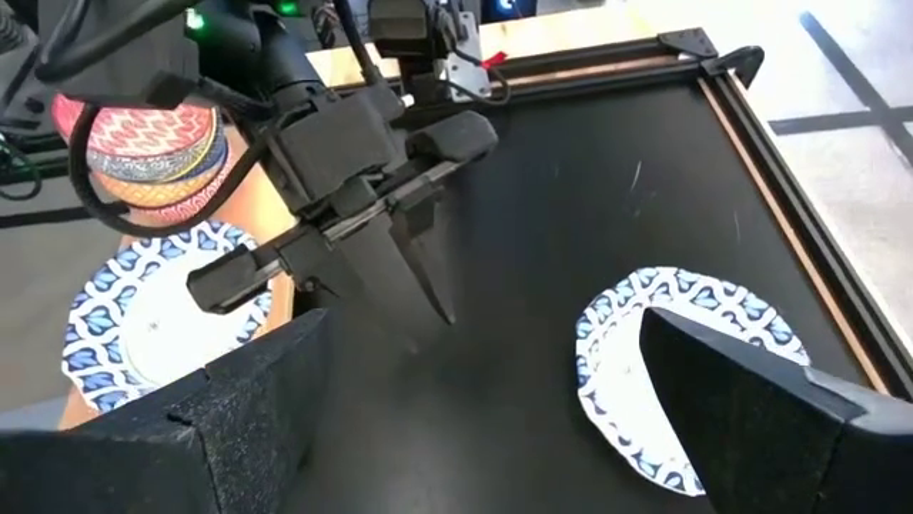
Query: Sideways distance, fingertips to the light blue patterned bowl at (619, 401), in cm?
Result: Right 13.1 cm.
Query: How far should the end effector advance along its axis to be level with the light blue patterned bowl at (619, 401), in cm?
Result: 23.3 cm.
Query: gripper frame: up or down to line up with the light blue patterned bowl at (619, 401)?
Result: Down.
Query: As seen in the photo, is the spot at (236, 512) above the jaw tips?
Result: No.
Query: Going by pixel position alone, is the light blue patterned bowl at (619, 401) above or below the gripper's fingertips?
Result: Below.
